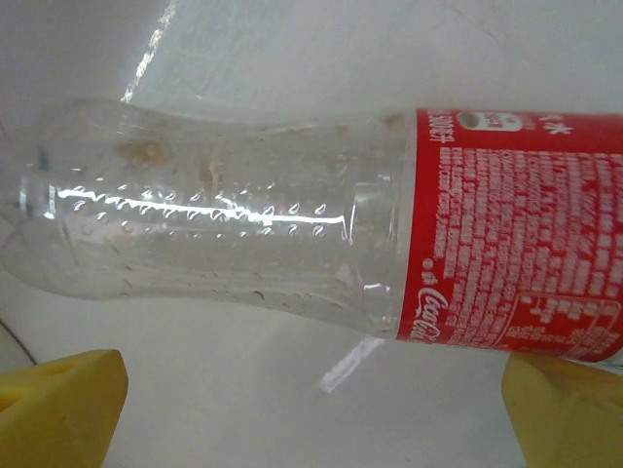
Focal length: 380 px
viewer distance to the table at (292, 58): 12 centimetres
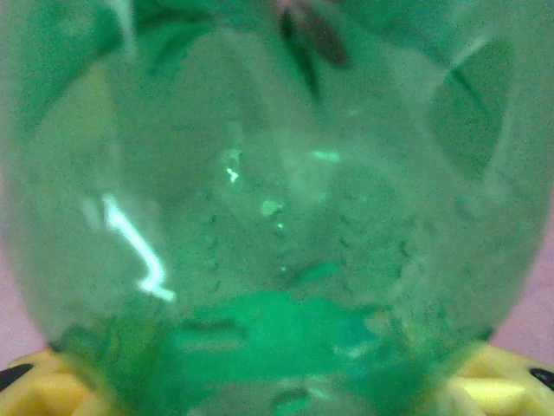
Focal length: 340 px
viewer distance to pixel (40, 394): 6 centimetres
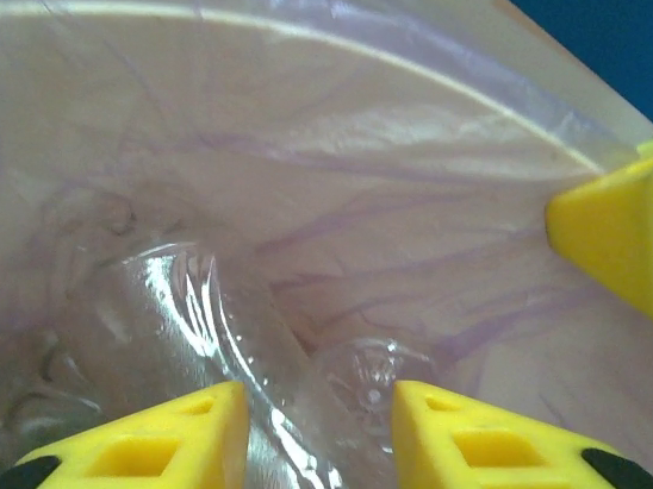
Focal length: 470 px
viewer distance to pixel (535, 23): 54 centimetres
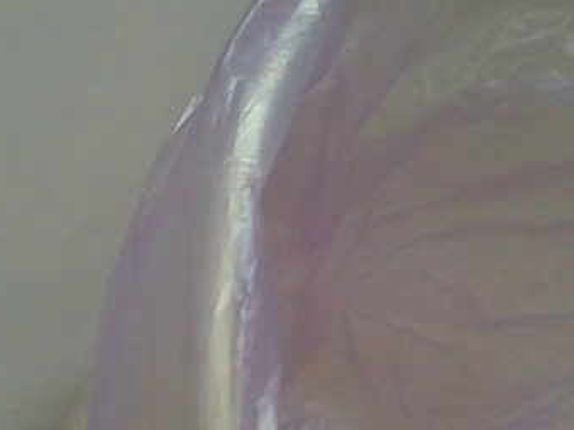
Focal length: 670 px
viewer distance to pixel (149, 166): 44 centimetres
